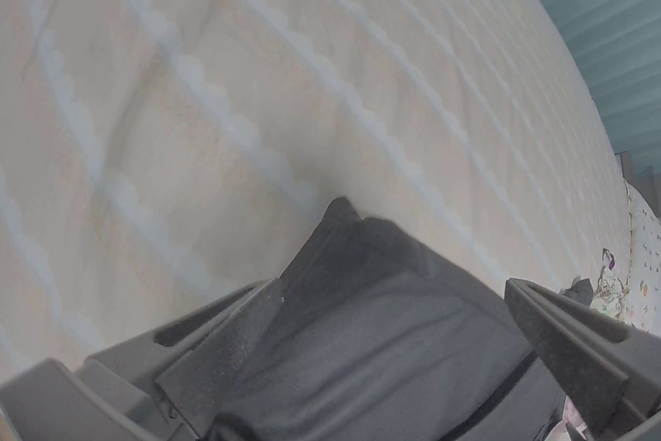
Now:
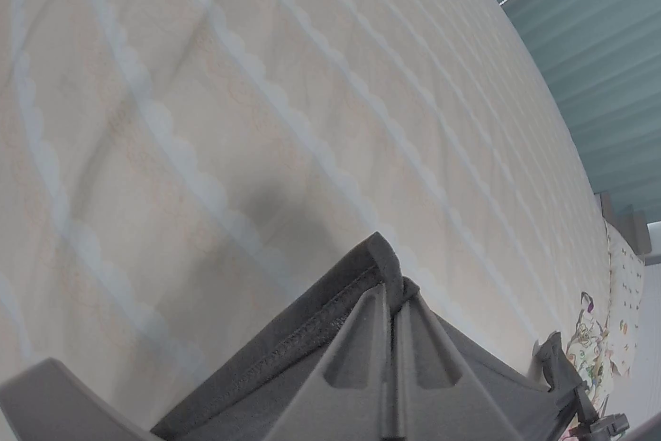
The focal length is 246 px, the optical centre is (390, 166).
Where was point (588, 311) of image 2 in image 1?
[609, 268]
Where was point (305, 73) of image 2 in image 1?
[326, 23]
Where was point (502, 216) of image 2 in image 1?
[524, 164]
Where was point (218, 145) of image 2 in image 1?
[249, 89]
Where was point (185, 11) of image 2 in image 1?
out of view
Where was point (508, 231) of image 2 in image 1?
[530, 178]
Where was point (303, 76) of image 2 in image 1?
[325, 25]
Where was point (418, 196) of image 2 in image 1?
[441, 137]
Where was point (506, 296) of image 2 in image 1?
[530, 243]
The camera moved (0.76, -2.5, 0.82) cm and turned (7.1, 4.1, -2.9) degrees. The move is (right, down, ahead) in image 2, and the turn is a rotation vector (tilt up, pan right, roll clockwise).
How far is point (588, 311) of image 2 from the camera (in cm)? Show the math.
Same point in image 1: (609, 268)
Lens distortion: too large to triangulate
Depth: about 52.0 cm
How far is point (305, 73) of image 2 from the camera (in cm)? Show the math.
Same point in image 1: (326, 23)
Lens distortion: too large to triangulate
Depth: about 19.6 cm
